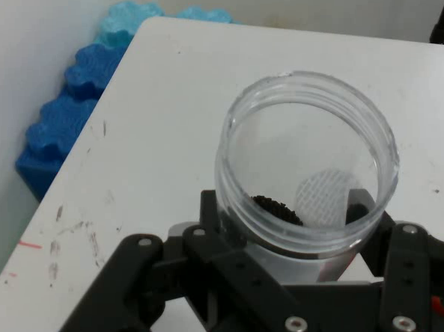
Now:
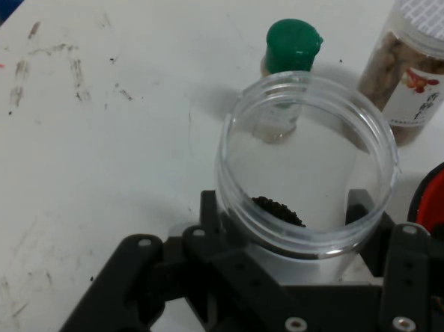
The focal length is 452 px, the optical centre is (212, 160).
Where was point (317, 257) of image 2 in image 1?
moved
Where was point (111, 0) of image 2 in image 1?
[111, 179]
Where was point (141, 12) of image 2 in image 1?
[134, 185]
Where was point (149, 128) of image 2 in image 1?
hidden
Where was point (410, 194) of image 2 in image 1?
hidden
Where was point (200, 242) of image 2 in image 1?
on the gripper
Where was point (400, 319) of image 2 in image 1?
on the gripper
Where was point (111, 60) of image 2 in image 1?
[117, 230]
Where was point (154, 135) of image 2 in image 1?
hidden
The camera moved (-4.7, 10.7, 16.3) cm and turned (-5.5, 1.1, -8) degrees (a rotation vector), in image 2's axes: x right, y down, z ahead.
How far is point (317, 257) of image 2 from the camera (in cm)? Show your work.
Same point in image 1: it moved, so can't triangulate
Depth: about 15.7 cm
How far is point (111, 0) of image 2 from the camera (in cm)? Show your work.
Same point in image 1: (111, 179)
Lens distortion: small
Without the rotation = (111, 179) rotated by (5.5, -1.1, 8) degrees = (103, 121)
Disparity in y = 121 - 0 = 121 px
Pixels from centre = 121 - 160 = -39 px
Depth = (focal length * move down - pixels from centre * move ahead) / disparity = (452 * 10.7 - (-39) * 16.3) / 121 = (4836.4 - (-635.7)) / 121 = 5472.1 / 121 = 45.2 cm
